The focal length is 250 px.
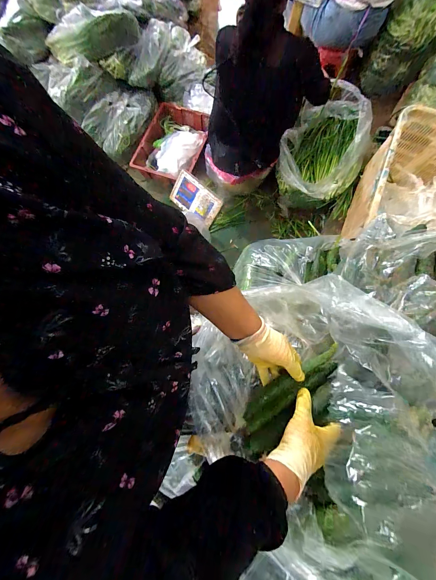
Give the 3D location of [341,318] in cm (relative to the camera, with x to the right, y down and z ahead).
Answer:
(22.3, 4.5, 45.6)

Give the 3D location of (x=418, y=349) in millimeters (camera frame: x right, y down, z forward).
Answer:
(318, 88, 406)

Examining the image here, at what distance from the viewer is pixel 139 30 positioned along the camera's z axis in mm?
1126

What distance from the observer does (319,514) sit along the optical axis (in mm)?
396

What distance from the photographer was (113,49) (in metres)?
1.127

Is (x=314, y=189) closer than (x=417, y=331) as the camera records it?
No

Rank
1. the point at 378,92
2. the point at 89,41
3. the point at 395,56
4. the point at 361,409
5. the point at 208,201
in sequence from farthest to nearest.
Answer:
the point at 378,92, the point at 395,56, the point at 89,41, the point at 208,201, the point at 361,409

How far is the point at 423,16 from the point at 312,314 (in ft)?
6.086

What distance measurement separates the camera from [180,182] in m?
1.004

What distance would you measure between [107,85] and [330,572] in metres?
1.944

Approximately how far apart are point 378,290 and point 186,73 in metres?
1.569

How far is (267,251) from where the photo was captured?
804 mm

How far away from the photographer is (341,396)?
0.424 metres

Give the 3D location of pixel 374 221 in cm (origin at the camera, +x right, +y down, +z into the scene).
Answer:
(39.1, -17.9, 60.0)

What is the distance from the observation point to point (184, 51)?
4.253ft

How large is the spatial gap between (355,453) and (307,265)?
55.8 centimetres

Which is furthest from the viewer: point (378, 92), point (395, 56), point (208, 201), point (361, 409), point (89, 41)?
point (378, 92)

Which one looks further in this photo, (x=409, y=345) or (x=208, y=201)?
(x=208, y=201)

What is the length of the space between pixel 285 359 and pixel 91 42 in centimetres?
174.2

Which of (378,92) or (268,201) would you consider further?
(378,92)

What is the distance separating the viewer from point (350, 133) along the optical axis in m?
1.232

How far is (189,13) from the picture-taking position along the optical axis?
150.8cm

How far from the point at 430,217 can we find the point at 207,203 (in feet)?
2.361
